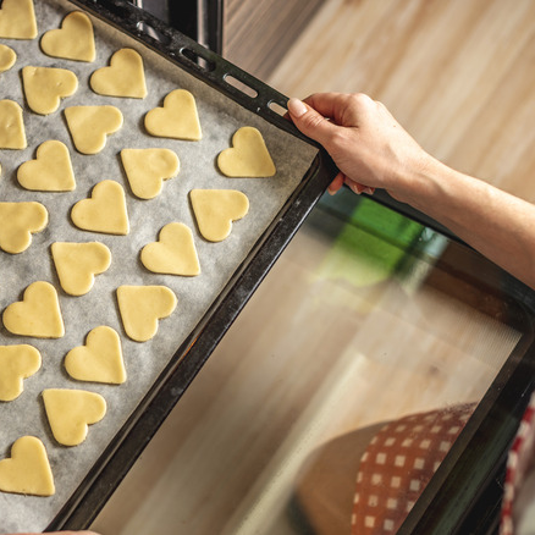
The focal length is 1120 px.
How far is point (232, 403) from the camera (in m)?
1.22
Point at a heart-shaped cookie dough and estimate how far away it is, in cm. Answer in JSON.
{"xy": [72, 413], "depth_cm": 96.1}
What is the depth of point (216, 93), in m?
1.06
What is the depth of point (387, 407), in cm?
110.6
